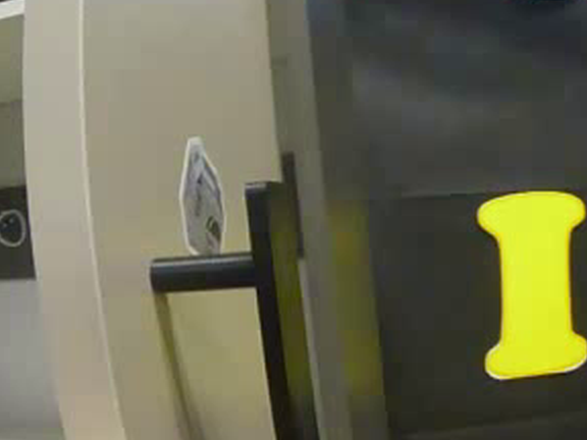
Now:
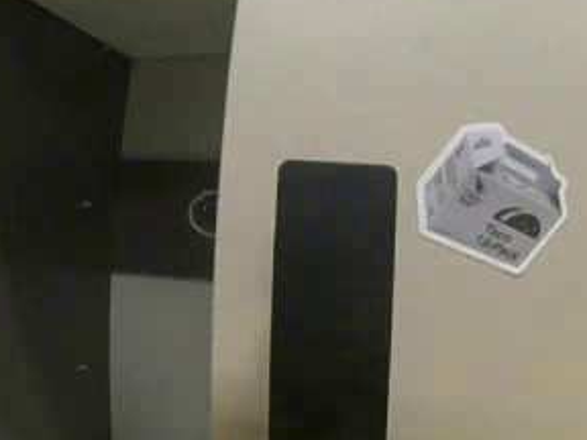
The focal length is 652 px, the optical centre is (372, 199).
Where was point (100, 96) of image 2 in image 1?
out of view
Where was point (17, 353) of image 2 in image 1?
out of view
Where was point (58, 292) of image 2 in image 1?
out of view
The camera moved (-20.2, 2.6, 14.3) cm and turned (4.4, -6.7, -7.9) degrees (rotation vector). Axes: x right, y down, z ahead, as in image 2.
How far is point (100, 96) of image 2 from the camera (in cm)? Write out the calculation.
In image 1: out of view, so can't triangulate
Depth by eye ≈ 55.0 cm
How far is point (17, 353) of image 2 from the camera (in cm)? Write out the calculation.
In image 1: out of view, so can't triangulate
Depth by eye ≈ 43.6 cm
